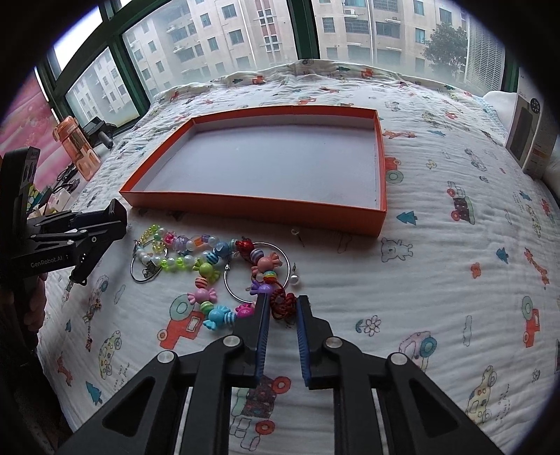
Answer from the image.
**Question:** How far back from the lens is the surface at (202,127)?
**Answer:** approx. 31.8 cm

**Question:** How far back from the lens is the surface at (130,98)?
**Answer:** approx. 53.9 cm

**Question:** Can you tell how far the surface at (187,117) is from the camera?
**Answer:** approx. 39.7 cm

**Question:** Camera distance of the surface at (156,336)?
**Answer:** approx. 13.4 cm

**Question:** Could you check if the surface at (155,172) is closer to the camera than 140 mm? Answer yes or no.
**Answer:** no

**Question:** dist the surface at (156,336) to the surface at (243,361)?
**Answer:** approx. 10.6 cm

